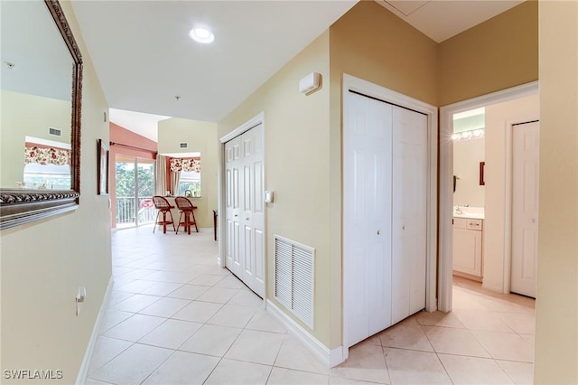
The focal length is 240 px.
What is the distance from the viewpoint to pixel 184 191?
864 cm

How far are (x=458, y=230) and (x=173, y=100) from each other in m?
4.25

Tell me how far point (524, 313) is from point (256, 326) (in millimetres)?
2699

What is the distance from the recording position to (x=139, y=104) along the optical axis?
120 inches

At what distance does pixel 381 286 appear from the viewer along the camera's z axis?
206 centimetres

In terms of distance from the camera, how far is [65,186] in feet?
4.06

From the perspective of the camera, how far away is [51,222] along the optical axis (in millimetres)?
1104

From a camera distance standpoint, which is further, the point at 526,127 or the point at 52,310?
the point at 526,127

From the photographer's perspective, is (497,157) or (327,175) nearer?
(327,175)

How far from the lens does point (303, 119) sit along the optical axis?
6.26 feet

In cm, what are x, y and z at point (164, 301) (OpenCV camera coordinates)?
(-142, 124, 269)

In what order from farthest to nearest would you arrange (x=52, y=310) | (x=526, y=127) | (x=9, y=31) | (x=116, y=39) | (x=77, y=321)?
(x=526, y=127) → (x=116, y=39) → (x=77, y=321) → (x=52, y=310) → (x=9, y=31)

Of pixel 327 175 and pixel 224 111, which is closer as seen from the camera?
pixel 327 175

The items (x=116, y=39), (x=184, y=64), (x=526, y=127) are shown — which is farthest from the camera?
(x=526, y=127)

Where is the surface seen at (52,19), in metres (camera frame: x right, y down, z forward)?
(-1.07, -0.78, 1.07)

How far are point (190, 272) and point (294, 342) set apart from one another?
2333mm

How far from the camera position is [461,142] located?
4.02 metres

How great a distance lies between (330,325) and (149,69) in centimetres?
268

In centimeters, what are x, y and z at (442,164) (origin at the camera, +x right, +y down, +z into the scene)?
(156, -29, 239)

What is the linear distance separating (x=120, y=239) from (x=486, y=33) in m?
7.75

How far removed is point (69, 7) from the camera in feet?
4.59

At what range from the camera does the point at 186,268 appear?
3832mm

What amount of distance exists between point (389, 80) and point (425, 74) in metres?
0.64
